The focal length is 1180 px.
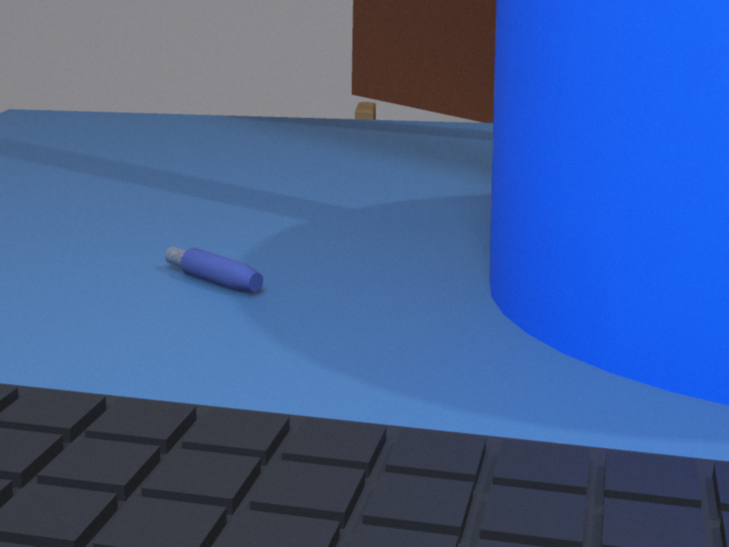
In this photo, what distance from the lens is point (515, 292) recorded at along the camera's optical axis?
0.33 m

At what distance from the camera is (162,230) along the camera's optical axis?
0.43 meters

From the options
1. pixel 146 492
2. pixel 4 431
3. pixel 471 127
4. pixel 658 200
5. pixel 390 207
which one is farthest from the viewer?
pixel 471 127

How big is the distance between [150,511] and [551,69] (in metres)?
0.16

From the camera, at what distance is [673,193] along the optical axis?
27.6 centimetres

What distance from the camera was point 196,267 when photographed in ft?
1.20

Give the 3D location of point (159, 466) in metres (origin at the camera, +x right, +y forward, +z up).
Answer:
(-0.036, 0.206, -0.034)

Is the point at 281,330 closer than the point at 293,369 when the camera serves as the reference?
No

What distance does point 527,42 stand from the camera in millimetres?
310

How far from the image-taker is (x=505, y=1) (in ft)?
1.07

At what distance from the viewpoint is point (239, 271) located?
1.158ft

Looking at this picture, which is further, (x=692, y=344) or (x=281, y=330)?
(x=281, y=330)

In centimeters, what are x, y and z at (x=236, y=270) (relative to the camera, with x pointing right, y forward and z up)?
(-3.8, 35.4, 0.1)

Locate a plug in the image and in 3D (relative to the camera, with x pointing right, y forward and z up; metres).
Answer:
[216, 269], at (-0.045, 0.358, 0.001)

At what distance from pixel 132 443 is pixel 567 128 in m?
0.14

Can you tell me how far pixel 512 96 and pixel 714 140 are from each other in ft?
0.23

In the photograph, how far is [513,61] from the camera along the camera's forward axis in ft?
1.05

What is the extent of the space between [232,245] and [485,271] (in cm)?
8.9
